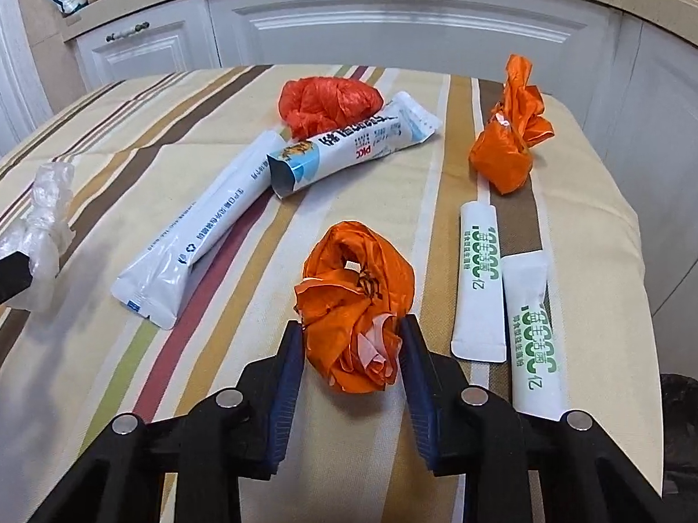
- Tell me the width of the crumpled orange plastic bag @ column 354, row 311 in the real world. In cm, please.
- 3.4 cm
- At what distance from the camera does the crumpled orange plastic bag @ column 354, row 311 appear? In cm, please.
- 10.8 cm
